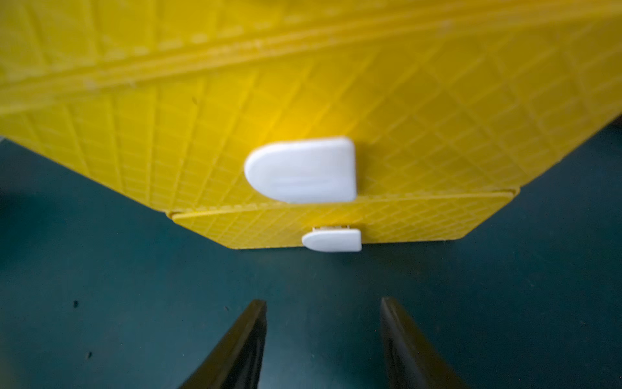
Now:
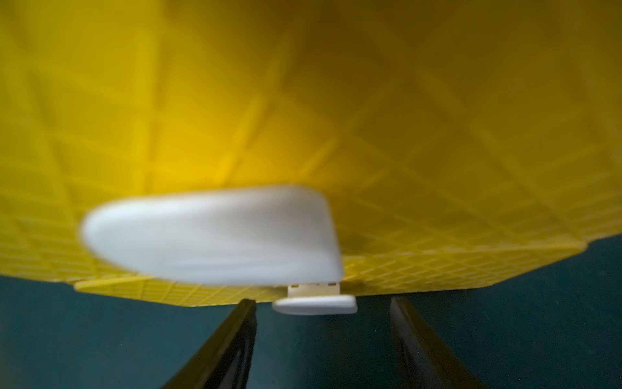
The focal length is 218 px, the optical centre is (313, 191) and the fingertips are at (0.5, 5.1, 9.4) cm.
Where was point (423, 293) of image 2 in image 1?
[412, 243]
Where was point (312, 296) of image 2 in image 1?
[331, 229]
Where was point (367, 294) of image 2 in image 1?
[368, 242]
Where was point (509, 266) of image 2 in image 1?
[469, 215]
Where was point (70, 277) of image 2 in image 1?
[177, 208]
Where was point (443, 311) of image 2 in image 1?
[428, 264]
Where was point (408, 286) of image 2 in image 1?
[400, 233]
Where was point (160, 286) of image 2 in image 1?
[226, 222]
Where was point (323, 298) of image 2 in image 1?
[338, 232]
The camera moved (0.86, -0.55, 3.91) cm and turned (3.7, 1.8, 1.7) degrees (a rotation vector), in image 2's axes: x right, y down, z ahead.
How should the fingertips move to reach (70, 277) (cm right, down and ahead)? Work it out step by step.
Match in image 1: (177, 208)
Lens distortion: small
Without the rotation = (177, 208) rotated by (-3.7, -1.8, -1.7) degrees = (167, 227)
Disparity in x = 167 - 70 = 97 px
Pixels from centre = 167 - 313 = -146 px
Depth = (focal length * move right - pixels from centre * move ahead) / disparity = (218 * 0.86 - (-146) * 3.91) / 97 = (187.48 - (-570.86)) / 97 = 758.34 / 97 = 7.8 cm
Right of the camera ≈ -8.8 cm
Down from the camera ≈ 2.9 cm
From the fingertips = (right, down, depth) - fingertips = (-8.8, 2.9, 7.8) - (0.5, 5.1, 9.4) = (-9.3, -2.2, -1.6) cm
Between the fingers? no
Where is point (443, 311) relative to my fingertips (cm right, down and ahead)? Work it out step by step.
Match in image 1: (428, 264)
Lens distortion: small
Without the rotation = (428, 264) rotated by (-3.7, -1.8, -1.7) degrees = (424, 275)
Disparity in y = 275 - 311 = -36 px
Pixels from centre = 275 - 191 = 84 px
Depth = (focal length * move down - pixels from centre * move ahead) / disparity = (218 * (-0.55) - 84 * 3.91) / (-36) = (-119.9 - 328.44) / (-36) = -448.34 / (-36) = 12.5 cm
Right of the camera ≈ 7.5 cm
Down from the camera ≈ 6.5 cm
From the fingertips = (right, down, depth) - fingertips = (7.5, 6.5, 12.5) - (0.5, 5.1, 9.4) = (7.0, 1.4, 3.1) cm
Between the fingers? no
